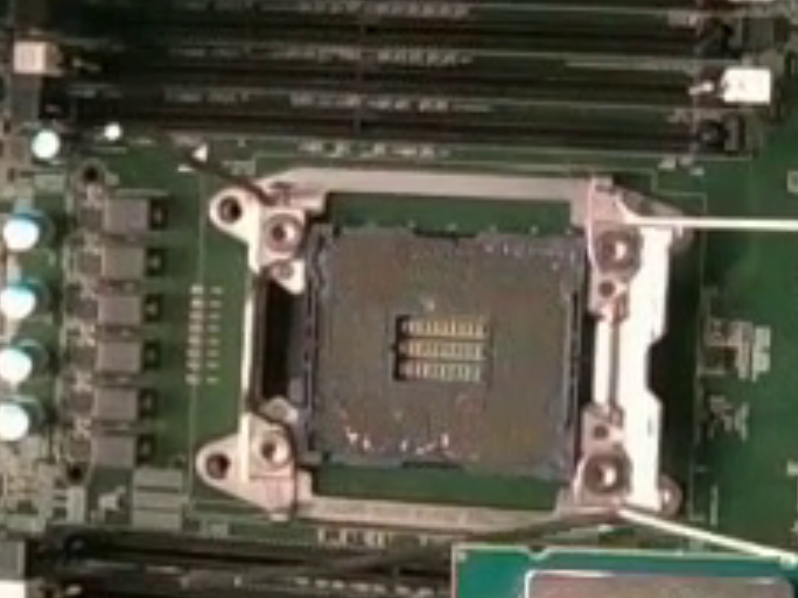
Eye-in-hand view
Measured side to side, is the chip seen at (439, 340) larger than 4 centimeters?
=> yes
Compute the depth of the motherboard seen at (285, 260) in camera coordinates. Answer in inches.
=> about 11.6 inches
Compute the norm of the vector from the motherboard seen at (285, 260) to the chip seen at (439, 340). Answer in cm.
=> about 3.7 centimeters
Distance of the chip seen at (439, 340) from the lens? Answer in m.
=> about 0.291 meters
